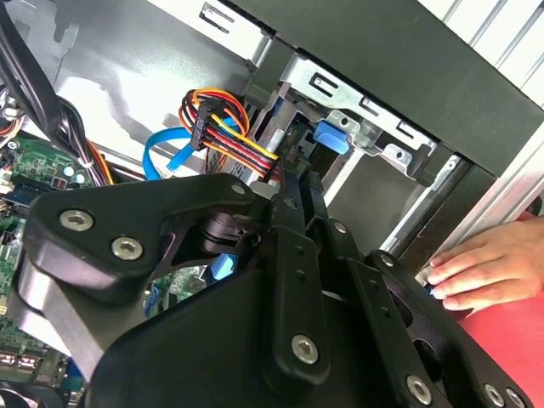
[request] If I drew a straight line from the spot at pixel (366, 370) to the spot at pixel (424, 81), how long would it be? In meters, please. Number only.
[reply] 0.115
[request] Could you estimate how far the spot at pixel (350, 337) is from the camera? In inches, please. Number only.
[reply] 3.3
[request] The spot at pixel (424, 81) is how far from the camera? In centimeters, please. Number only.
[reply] 13.7
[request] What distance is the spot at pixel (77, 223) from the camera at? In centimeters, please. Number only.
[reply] 7.1
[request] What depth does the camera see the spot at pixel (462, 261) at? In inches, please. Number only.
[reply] 15.9
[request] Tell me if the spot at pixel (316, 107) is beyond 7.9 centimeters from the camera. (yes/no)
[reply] yes
